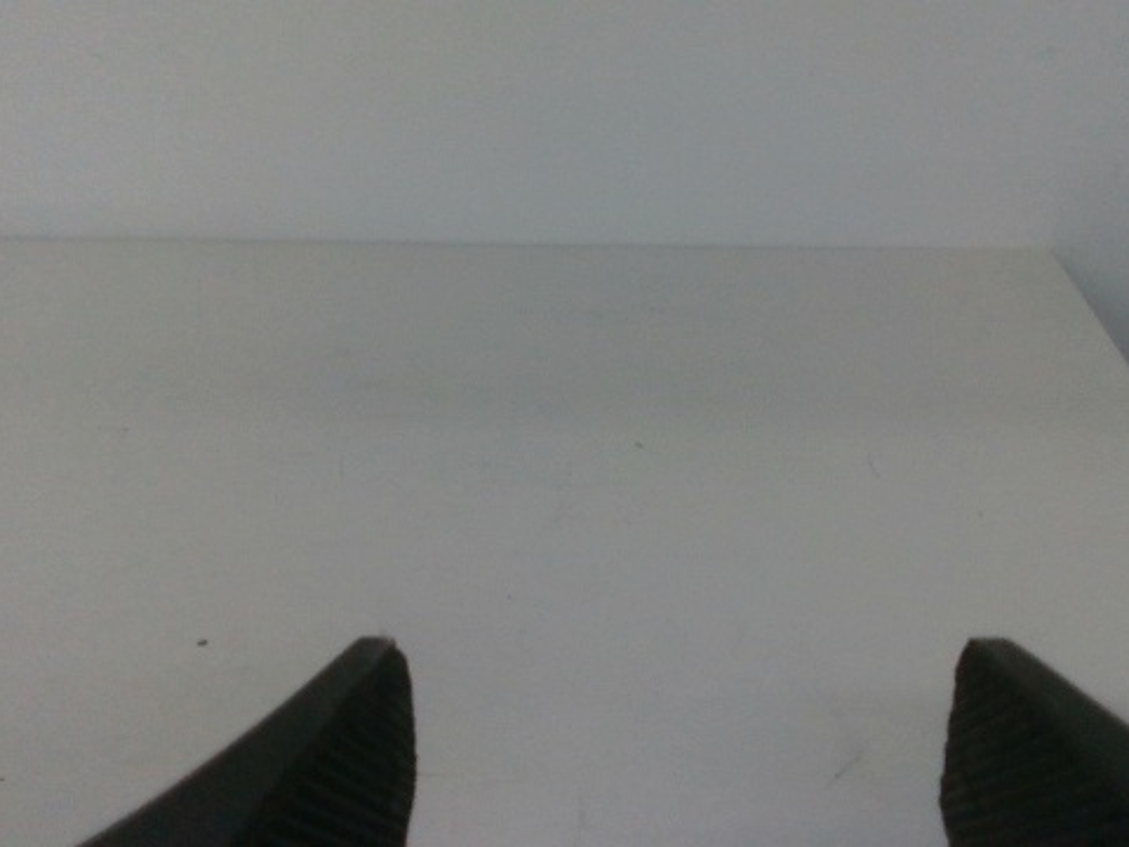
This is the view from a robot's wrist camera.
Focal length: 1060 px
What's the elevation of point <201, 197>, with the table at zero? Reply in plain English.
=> Measured up from the table, point <201, 197> is at 3.1 centimetres.
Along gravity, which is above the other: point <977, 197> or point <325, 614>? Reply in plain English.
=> The one that's higher is point <977, 197>.
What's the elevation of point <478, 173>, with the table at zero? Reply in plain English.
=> Point <478, 173> is 4.7 centimetres above the table.
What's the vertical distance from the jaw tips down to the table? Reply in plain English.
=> To bring its tips level with the table, the hand must descend 15.3 centimetres.
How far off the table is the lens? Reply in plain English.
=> The camera is 24.3 centimetres above the table.
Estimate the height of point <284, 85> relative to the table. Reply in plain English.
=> Measured up from the table, point <284, 85> is at 9.7 centimetres.
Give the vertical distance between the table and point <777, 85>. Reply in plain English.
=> Point <777, 85> is 9.7 centimetres above the table.
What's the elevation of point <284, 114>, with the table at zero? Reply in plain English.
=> Relative to the table, the height of point <284, 114> is 8.1 centimetres.
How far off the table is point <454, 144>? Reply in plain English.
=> Point <454, 144> is 6.4 centimetres above the table.
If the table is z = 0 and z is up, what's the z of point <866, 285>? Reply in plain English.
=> Point <866, 285> is 0.0 centimetres above the table.
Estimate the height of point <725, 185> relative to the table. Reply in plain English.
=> Measured up from the table, point <725, 185> is at 4.1 centimetres.
